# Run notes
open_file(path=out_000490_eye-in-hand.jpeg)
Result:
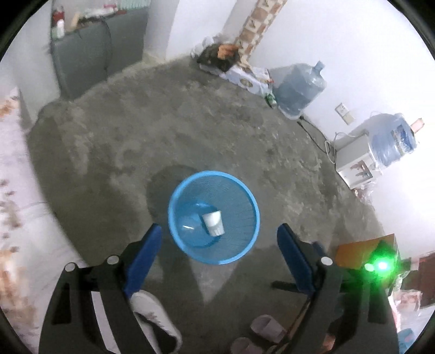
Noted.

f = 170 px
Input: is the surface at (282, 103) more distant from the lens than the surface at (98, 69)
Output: yes
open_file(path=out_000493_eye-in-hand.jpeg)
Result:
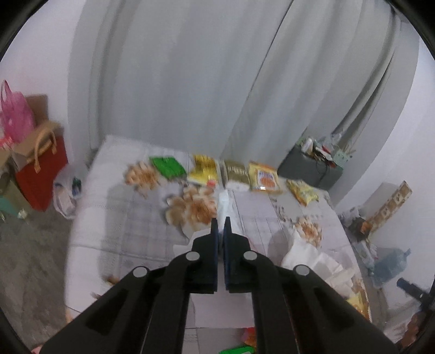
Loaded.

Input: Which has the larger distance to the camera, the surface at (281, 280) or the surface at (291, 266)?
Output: the surface at (291, 266)
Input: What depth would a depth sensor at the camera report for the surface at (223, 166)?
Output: 38.3 centimeters
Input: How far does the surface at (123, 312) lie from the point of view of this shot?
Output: 4.0 centimeters
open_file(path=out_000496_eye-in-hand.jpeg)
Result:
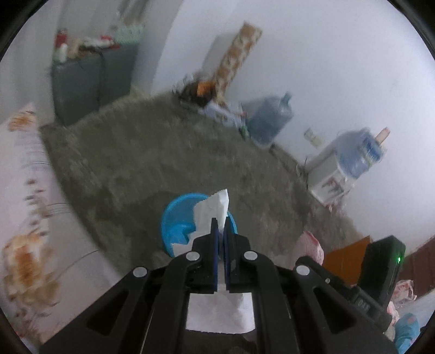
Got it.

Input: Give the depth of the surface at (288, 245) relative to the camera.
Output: 88.6 centimeters
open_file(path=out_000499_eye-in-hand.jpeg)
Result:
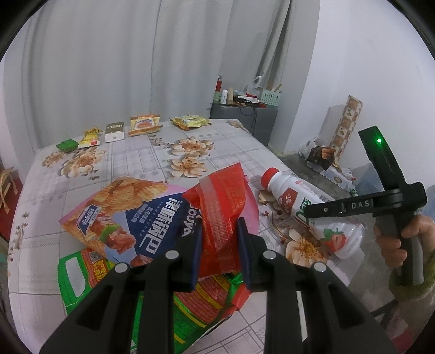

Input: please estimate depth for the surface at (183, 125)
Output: 44.8 centimeters
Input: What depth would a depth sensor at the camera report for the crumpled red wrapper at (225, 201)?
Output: 12.1 centimeters
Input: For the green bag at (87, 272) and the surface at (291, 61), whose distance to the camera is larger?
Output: the surface at (291, 61)
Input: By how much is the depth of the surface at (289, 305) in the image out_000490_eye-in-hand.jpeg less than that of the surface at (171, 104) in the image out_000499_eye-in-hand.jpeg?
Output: 33.3 centimeters
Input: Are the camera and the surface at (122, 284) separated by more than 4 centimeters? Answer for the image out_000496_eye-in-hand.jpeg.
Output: yes
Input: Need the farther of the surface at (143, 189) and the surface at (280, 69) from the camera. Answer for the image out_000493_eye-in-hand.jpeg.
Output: the surface at (280, 69)
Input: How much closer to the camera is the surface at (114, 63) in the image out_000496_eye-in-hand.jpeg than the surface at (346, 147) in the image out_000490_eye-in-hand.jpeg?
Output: 44.4 centimeters
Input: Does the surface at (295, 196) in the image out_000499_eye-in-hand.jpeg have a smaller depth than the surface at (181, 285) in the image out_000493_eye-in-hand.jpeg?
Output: no
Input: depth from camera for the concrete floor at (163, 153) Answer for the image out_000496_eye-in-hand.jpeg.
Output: 84.6 centimeters
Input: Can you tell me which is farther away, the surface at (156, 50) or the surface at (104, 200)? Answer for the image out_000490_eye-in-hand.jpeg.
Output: the surface at (156, 50)
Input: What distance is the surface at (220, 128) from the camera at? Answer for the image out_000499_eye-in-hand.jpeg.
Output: 49.3 centimeters
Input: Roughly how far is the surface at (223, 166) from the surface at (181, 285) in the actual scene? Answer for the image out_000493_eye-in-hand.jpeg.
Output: 33.7 centimeters
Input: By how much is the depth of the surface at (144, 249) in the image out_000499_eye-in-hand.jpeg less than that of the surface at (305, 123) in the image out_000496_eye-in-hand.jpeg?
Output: 106.5 centimeters
